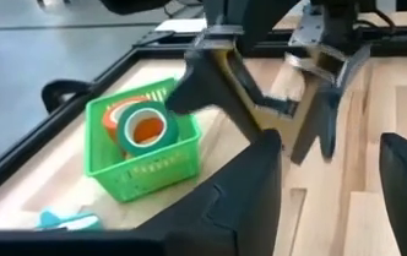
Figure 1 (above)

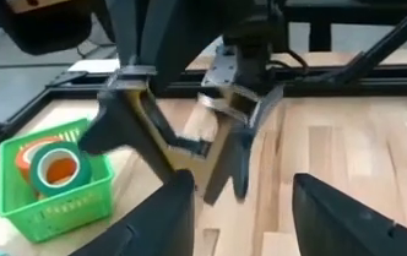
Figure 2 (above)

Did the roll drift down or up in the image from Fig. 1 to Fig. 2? down
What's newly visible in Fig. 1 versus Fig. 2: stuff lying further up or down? down
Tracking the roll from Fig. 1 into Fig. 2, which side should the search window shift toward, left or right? left
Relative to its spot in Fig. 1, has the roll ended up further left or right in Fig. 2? left
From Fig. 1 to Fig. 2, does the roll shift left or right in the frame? left
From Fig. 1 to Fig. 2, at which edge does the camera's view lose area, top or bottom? bottom
